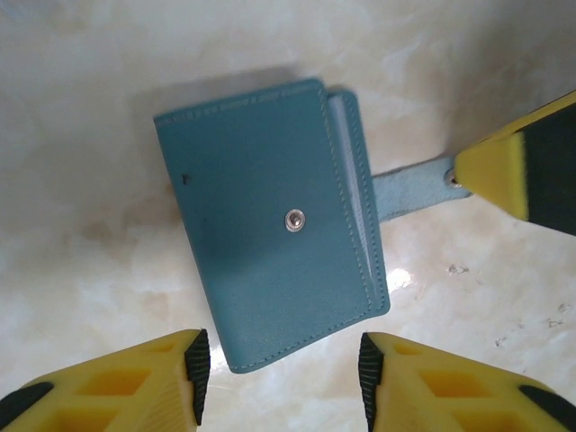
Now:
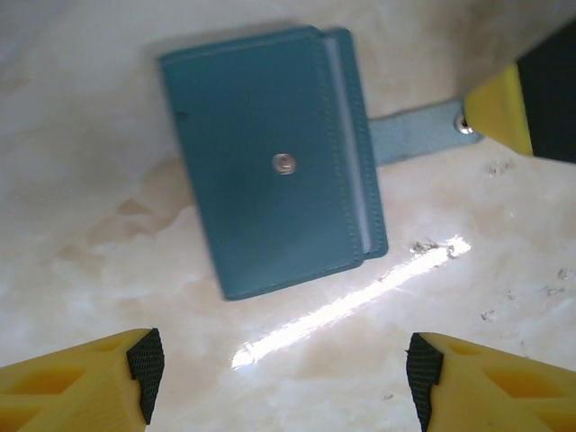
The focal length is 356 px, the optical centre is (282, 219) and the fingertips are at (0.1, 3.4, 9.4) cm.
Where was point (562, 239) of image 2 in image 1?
[566, 276]
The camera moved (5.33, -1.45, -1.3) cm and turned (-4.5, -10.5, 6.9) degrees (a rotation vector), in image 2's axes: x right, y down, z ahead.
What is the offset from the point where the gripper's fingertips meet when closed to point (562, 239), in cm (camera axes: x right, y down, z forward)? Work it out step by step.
Same point in image 1: (566, 276)
Lens distortion: small
Without the rotation = (566, 276) rotated by (4.5, 10.5, -6.9) degrees = (694, 211)
Disparity in x = 694 − 562 = 132 px
Pixels from centre = 694 − 282 = 412 px
Depth = (focal length × move right − pixels from centre × move ahead) / disparity = (356 × 5.33 − 412 × (-1.3)) / 132 = (1897.48 − (-535.6)) / 132 = 2433.08 / 132 = 18.4 cm
Right of the camera ≈ 14.7 cm
Down from the camera ≈ 1.1 cm
Offset = (right, down, depth) − fingertips = (14.7, 1.1, 18.4) − (0.1, 3.4, 9.4) = (14.6, -2.3, 9.0) cm
Between the fingers? no
